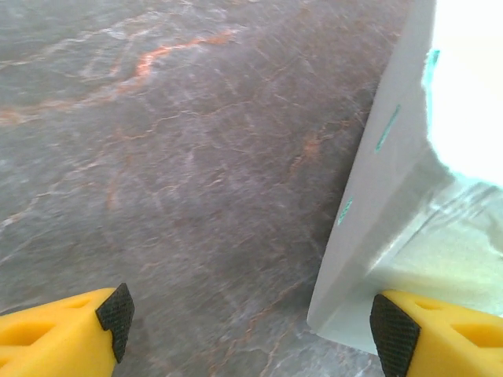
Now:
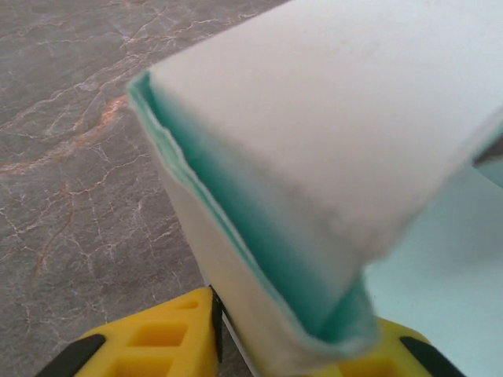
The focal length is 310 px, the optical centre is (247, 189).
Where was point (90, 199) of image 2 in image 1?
[144, 145]
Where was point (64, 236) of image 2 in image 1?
[127, 176]
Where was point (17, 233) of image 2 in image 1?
[79, 170]
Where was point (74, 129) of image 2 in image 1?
[112, 75]
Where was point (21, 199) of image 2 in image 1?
[75, 138]
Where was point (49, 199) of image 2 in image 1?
[103, 141]
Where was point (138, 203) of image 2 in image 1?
[189, 153]
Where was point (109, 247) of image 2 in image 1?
[172, 189]
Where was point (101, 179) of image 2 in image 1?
[151, 128]
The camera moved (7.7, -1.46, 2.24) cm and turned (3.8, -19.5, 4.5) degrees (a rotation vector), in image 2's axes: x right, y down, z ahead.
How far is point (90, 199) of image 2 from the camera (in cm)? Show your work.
In image 1: (144, 145)
Lens distortion: small
Without the rotation = (144, 145) rotated by (-3.8, 19.5, -4.5) degrees = (251, 171)
Shift in x = 251 - 90 = 161 px
Pixels from centre = 251 - 247 = 4 px
Depth = (focal length · move right - pixels from centre · move ahead) / shift = (310 · 7.7 - 4 · 2.24) / 161 = (2387 - 8.96) / 161 = 2378.04 / 161 = 14.8 cm
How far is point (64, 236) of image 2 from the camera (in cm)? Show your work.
In image 1: (127, 176)
Lens distortion: small
Without the rotation = (127, 176) rotated by (-3.8, 19.5, -4.5) degrees = (238, 202)
Shift in x = 238 - 64 = 174 px
Pixels from centre = 238 - 247 = -9 px
Depth = (focal length · move right - pixels from centre · move ahead) / shift = (310 · 7.7 - (-9) · 2.24) / 174 = (2387 - (-20.16)) / 174 = 2407.16 / 174 = 13.8 cm
